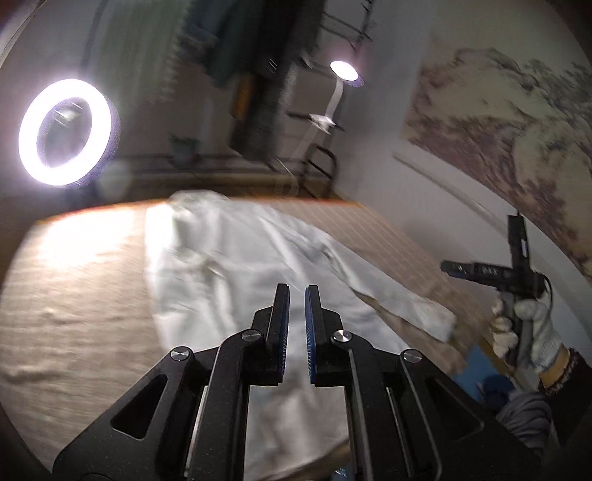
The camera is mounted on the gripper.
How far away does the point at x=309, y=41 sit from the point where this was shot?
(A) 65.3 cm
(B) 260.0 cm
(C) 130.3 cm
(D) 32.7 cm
(A) 65.3 cm
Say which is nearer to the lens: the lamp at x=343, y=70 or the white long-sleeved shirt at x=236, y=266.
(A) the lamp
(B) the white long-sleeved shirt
(B) the white long-sleeved shirt
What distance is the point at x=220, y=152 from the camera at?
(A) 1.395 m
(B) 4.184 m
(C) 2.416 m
(A) 1.395 m
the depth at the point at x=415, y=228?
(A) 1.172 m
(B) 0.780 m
(A) 1.172 m
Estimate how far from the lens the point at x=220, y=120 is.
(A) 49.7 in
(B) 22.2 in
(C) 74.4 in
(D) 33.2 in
(A) 49.7 in
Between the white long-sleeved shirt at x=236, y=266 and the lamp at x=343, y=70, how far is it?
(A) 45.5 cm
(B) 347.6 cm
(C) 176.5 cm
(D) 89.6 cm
(D) 89.6 cm
